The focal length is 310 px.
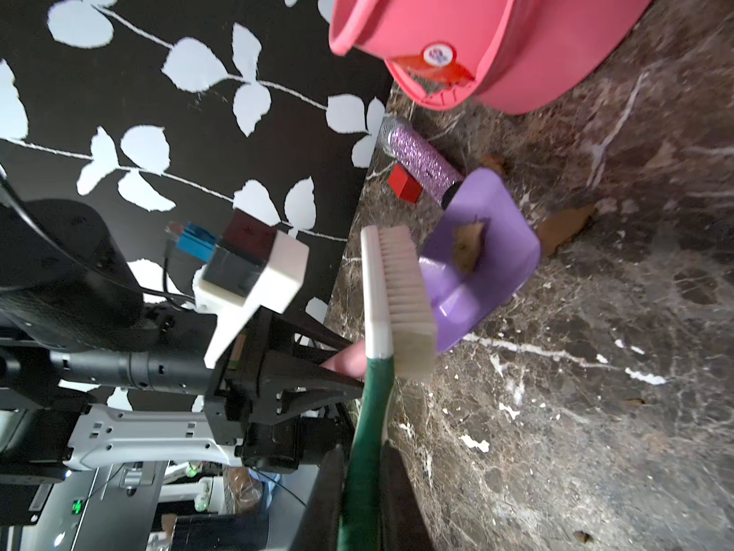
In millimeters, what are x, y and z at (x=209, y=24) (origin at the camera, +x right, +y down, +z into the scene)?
(-284, -420, 557)

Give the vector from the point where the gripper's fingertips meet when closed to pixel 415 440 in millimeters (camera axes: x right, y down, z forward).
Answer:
(54, 112, 236)

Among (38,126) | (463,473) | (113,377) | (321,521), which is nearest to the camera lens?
(321,521)

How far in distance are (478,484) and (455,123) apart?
0.365 metres

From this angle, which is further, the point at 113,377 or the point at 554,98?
the point at 554,98

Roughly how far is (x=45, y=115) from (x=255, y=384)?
643 millimetres

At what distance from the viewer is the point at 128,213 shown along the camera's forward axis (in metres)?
0.576

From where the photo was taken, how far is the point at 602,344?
194mm

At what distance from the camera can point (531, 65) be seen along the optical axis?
22.7 cm

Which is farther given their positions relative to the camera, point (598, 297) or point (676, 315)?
point (598, 297)

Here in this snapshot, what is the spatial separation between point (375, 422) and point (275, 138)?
2.127ft

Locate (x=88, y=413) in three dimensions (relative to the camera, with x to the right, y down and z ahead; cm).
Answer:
(-35.6, 16.5, 38.0)

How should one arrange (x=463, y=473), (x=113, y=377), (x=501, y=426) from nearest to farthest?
(x=113, y=377) < (x=501, y=426) < (x=463, y=473)

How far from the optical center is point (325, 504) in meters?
0.068

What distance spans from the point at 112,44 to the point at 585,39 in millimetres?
683

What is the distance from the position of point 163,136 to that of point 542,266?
0.653 metres

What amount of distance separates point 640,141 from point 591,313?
0.105 m

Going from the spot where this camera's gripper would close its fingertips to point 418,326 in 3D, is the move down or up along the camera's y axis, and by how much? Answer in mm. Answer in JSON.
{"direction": "up", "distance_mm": 35}

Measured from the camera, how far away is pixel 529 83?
0.792 feet

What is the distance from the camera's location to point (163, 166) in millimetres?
579

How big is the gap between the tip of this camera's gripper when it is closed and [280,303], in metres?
0.095

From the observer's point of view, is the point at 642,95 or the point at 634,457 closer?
the point at 634,457

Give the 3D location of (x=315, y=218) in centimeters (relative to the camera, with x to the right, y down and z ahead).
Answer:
(-11.6, -11.9, 69.7)

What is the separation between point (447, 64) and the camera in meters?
0.231

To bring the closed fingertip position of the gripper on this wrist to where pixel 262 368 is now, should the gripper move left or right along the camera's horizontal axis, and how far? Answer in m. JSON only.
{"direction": "left", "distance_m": 0.066}

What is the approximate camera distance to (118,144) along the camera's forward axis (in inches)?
21.59

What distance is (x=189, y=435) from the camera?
0.396m
